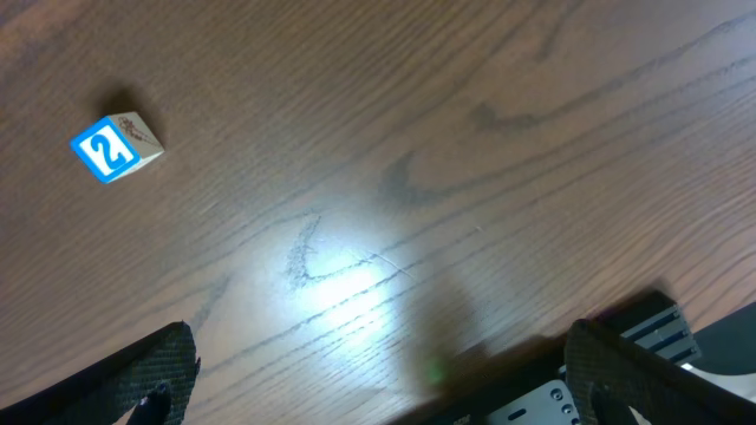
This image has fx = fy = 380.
Before approaching the block, how far must I move horizontally and vertically to be lined up, in cm?

left: 14.9, up: 1.4

Along the gripper's forward direction, how far do the fingertips have left to the block, in cm?

14.1

